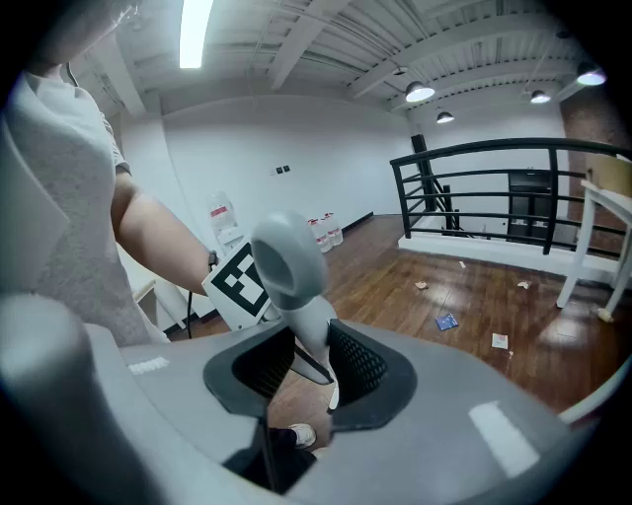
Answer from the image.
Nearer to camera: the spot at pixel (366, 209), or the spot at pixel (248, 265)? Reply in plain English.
When the spot at pixel (366, 209) and the spot at pixel (248, 265) are compared by distance to the camera, the closer is the spot at pixel (248, 265).

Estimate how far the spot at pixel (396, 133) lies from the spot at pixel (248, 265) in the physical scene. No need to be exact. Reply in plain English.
In the real scene, the spot at pixel (248, 265) and the spot at pixel (396, 133) are separated by 548 centimetres, point to point.

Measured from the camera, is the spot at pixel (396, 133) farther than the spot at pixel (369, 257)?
yes

